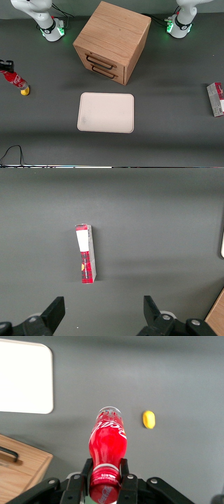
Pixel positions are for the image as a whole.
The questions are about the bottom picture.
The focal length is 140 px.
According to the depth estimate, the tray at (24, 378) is 53.0 cm from the camera.
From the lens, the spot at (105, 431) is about 17.3 cm away.
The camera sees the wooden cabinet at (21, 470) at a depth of 46.6 cm.
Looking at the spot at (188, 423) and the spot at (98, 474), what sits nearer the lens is the spot at (98, 474).
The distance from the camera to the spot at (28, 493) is 9.0 cm.
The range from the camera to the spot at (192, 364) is 61.9 cm.
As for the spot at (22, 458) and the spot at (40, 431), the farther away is the spot at (40, 431).
